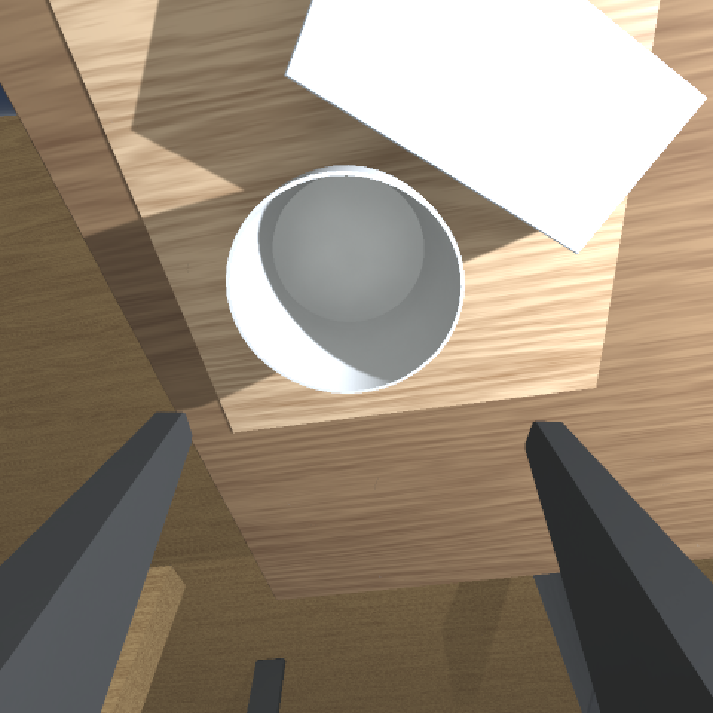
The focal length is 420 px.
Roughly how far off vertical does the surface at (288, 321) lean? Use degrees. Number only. 11
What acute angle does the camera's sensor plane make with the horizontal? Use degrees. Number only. 32
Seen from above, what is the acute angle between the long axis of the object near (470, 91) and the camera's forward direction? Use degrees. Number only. 63
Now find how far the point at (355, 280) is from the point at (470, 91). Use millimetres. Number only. 131
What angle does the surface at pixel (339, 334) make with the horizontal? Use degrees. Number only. 78
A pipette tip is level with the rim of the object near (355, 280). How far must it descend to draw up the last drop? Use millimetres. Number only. 71
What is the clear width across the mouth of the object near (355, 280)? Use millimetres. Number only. 120
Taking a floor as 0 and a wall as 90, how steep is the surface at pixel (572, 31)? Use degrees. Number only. 0
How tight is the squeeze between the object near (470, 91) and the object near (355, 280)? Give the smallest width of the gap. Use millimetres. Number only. 13
